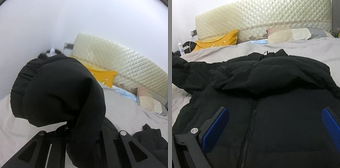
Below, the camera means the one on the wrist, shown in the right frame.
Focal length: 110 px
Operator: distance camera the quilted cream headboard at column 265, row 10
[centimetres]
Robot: around 102 centimetres
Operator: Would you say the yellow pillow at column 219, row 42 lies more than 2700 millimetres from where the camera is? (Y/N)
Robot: N
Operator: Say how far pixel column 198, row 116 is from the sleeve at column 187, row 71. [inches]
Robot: around 11 inches
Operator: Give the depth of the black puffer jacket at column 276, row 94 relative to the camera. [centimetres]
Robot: around 31 centimetres
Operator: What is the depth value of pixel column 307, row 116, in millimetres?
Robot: around 232 millimetres
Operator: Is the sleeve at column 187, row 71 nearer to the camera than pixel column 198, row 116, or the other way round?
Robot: pixel column 198, row 116
